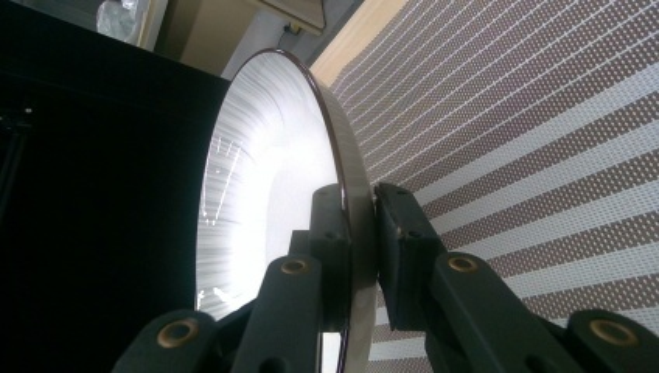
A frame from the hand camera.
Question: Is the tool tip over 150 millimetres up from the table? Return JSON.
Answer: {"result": false}

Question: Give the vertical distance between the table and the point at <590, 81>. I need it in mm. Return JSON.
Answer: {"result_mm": 0}

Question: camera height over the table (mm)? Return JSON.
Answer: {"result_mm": 186}

